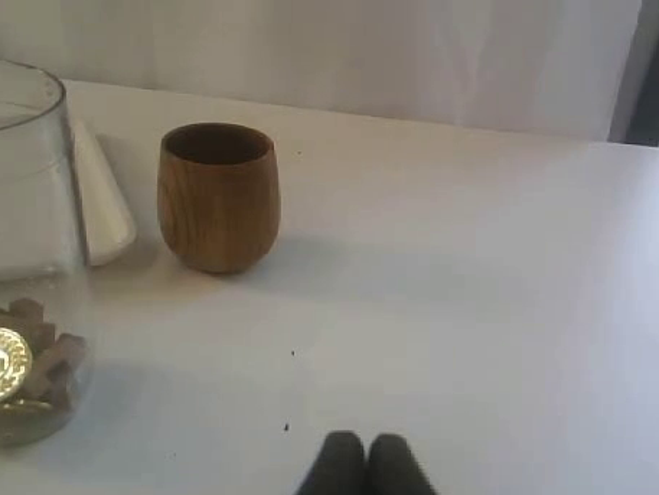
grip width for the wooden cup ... 0.07 metres.
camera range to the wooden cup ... 0.41 metres.
